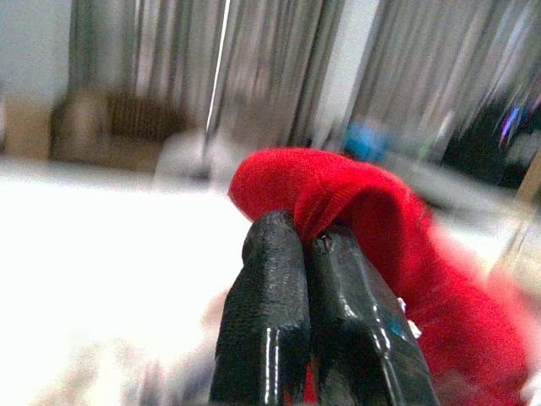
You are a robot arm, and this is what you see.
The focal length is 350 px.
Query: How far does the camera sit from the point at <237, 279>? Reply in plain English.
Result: Approximately 68 millimetres.
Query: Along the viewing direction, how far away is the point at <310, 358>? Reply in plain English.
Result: That's 62 millimetres.
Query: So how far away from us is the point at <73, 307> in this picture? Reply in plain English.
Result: Approximately 334 millimetres.
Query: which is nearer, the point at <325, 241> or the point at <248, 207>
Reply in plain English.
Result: Should be the point at <325, 241>.
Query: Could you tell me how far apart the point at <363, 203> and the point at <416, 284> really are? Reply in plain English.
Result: I'd say 34 millimetres.
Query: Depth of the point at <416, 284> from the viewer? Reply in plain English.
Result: It's roughly 98 millimetres from the lens.
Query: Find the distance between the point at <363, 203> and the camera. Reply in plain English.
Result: I'd estimate 81 millimetres.
